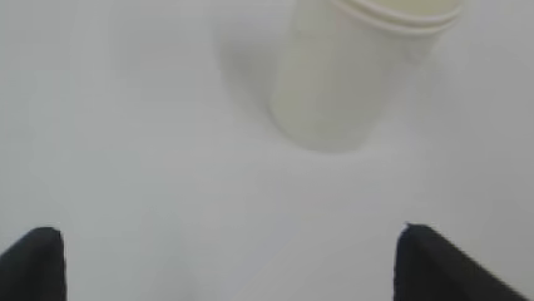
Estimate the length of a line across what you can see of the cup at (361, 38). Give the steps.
Actual size ≈ 5.5 cm
Edges: (292, 22), (428, 54)
Apparent size = √((428 − 292)² + (54 − 22)²) = 140 px
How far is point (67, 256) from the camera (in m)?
0.216
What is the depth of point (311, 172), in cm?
26.8
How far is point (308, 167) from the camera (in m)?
0.270
